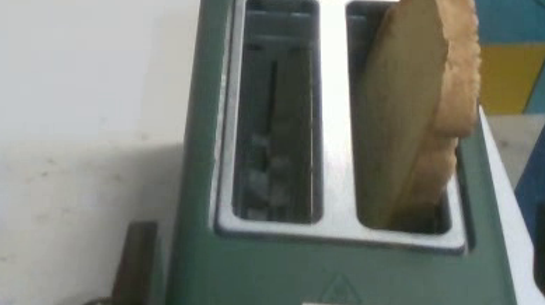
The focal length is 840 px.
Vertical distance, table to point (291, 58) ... 4.7 inches
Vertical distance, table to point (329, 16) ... 6.2 inches
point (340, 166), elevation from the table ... 6.2 inches
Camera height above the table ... 16.7 inches
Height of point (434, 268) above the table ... 6.2 inches
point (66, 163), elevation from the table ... 0.0 inches
